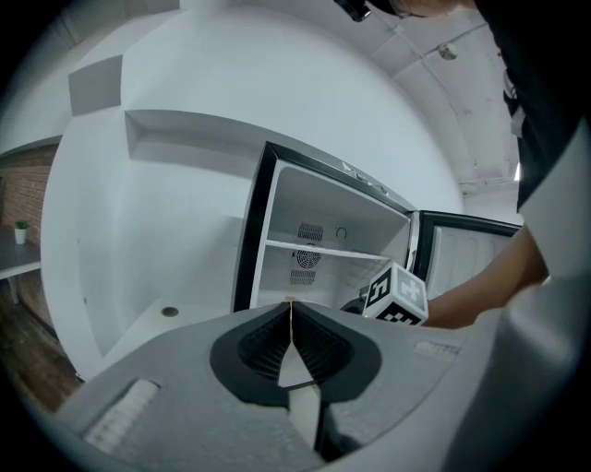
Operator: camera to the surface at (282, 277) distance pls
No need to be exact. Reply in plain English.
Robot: The camera is 16 in from the surface at (282, 277).
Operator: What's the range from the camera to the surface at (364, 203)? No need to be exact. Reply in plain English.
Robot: About 11 in from the camera.
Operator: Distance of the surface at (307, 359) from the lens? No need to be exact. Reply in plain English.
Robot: The depth is 3 in.
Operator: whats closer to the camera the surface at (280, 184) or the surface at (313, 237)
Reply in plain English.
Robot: Pretty sure it's the surface at (280, 184).
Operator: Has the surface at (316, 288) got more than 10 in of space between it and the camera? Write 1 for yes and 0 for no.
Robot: 1
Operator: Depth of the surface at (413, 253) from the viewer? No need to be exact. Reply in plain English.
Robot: Close to 12 in.
